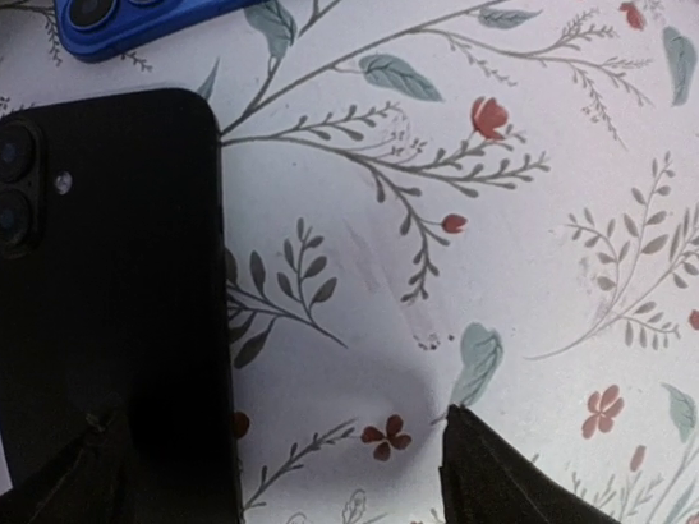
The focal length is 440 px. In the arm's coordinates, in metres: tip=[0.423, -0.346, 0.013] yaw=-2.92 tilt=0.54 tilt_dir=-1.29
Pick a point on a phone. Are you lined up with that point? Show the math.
Phone: at (104, 251)
Spot straight below the gripper: (289, 421)
Gap right in the image ≈ -0.045 m
Gap up in the image ≈ 0.043 m
Image right, in the arm's axes = (cos(yaw), sin(yaw)) = (cos(-2.92), sin(-2.92)) = (-0.976, -0.220)
Image up, in the arm's axes = (-sin(yaw), cos(yaw)) = (0.220, -0.976)
Move = gap right · image right + gap up · image up = -0.045 · (-0.976, -0.220) + 0.043 · (0.220, -0.976) = (0.053, -0.032) m
Goal = tip + move = (0.423, -0.346) + (0.053, -0.032) = (0.476, -0.378) m
Length of the move = √(0.053² + (-0.032)²) = 0.062 m
Lined up (within 0.02 m)? 0.062 ≥ 0.02, so no
